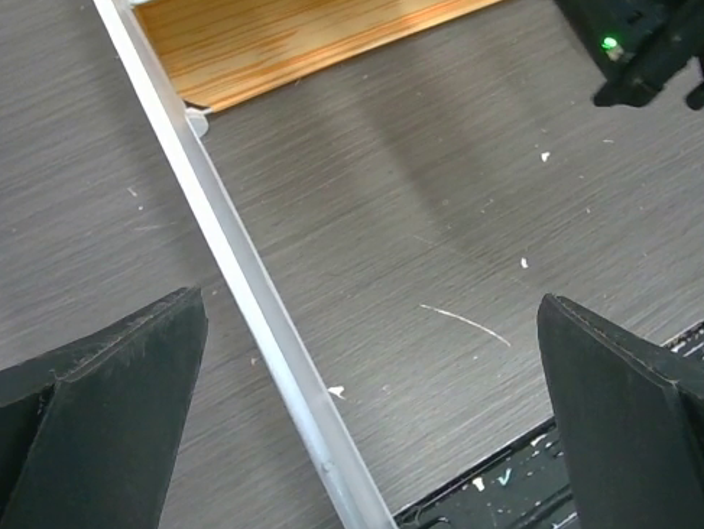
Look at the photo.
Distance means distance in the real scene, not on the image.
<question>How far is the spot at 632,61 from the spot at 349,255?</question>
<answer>29.3 cm.</answer>
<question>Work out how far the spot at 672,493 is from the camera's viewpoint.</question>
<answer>8.2 cm.</answer>
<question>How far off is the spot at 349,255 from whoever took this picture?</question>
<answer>47.8 cm.</answer>
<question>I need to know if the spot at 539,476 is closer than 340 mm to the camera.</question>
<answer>No.</answer>
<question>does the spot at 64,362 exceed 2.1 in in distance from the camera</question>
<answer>Yes.</answer>
